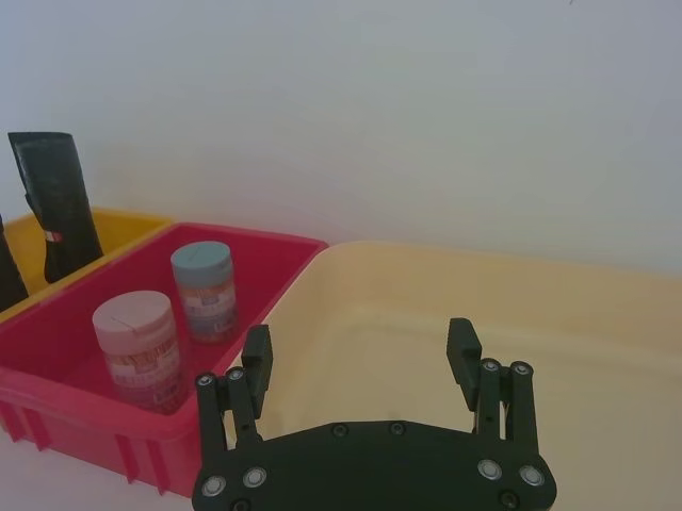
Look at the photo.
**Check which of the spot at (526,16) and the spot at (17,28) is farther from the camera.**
spot at (17,28)

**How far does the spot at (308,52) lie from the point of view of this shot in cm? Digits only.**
37.5

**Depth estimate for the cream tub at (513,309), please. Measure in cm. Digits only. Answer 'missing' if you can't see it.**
37.5

